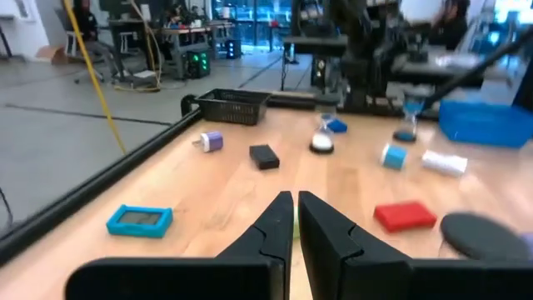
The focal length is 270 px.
Question: fingertips to the red block at x=404, y=216, full move in tool frame pls
Roughly is fine.
Answer: 15 centimetres to the right, 12 centimetres down, 17 centimetres forward

